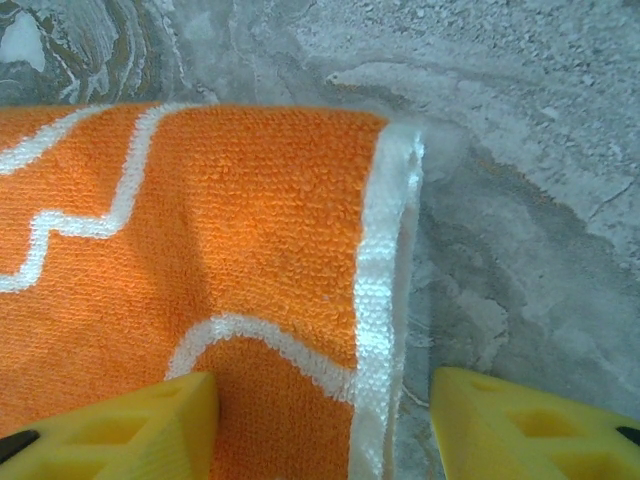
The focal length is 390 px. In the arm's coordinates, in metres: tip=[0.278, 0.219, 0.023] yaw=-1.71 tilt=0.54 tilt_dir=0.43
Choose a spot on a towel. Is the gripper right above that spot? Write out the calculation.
Towel: pixel (220, 220)
Where the gripper would land: (325, 388)
Offset right in the image ≈ -0.020 m
Offset up in the image ≈ 0.041 m
Image right, in the arm's axes = (cos(yaw), sin(yaw)) = (cos(-1.71), sin(-1.71)) = (-0.139, -0.990)
Image up, in the arm's axes = (-sin(yaw), cos(yaw)) = (0.990, -0.139)
Move = offset right × image right + offset up × image up = -0.020 × (-0.139, -0.990) + 0.041 × (0.990, -0.139) = (0.043, 0.014) m
New position = tip + move = (0.278, 0.219) + (0.043, 0.014) = (0.321, 0.233) m
Length of the move = √(0.043² + 0.014²) = 0.045 m
Lined up (within 0.02 m)? 0.045 ≥ 0.02, so no
